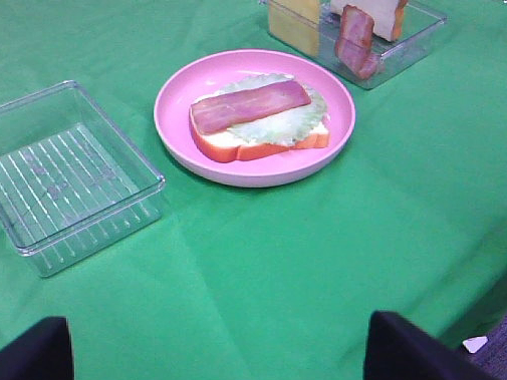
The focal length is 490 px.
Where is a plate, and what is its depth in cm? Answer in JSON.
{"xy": [204, 75], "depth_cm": 58.0}
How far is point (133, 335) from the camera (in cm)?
39.0
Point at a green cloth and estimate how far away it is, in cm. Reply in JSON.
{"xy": [217, 323], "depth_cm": 39.6}
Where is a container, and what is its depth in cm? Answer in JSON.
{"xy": [70, 187], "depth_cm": 49.3}
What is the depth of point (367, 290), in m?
0.413
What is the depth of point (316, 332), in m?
0.390
